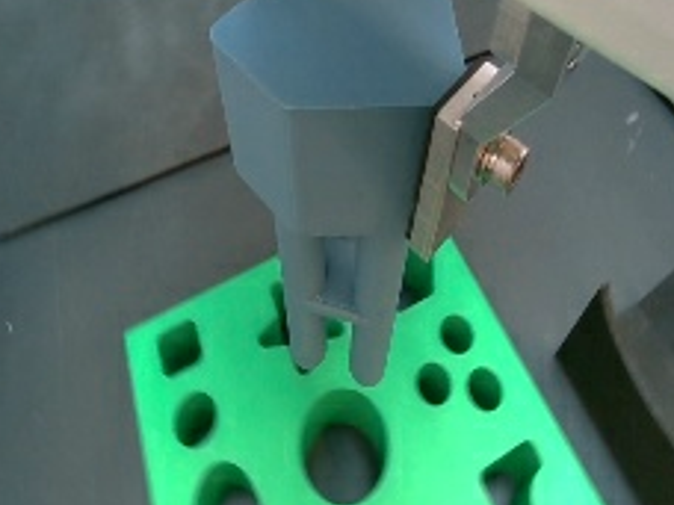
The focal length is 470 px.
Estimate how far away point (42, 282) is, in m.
0.39
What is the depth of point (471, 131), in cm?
10.9
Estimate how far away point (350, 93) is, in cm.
12.0
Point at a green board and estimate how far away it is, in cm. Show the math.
Pixel: (468, 497)
Edges: (146, 463), (559, 428)
Size in pixels = √((559 − 146)² + (463 − 428)²) = 414 px
Actual size ≈ 24.6 cm
Distance from the camera = focal length × actual size ÷ size in pixels = 470 × 24.6 ÷ 414 = 27.9 cm
